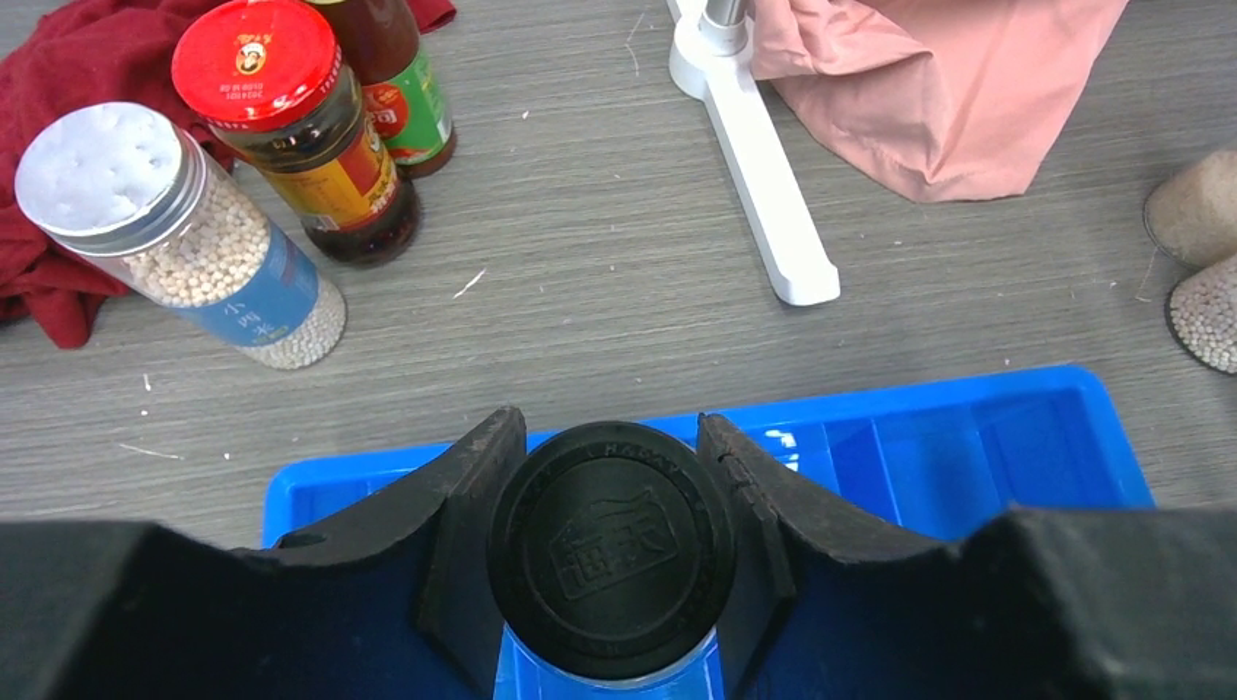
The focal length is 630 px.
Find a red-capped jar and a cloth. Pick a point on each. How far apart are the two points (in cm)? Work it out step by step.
Red-capped jar: at (264, 79), depth: about 25.0 cm
Cloth: at (934, 86), depth: about 33.9 cm
Offset across the image: about 31.5 cm
Depth offset = 33.9 - 25.0 = 8.9 cm
Total distance = sqrt(offset across the image^2 + depth offset^2) = sqrt(31.5^2 + 8.9^2) = 32.7 cm
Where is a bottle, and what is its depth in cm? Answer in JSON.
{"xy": [419, 123], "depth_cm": 35.3}
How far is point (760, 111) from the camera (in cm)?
38.4
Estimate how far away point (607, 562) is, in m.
0.080
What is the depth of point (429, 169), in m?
0.389
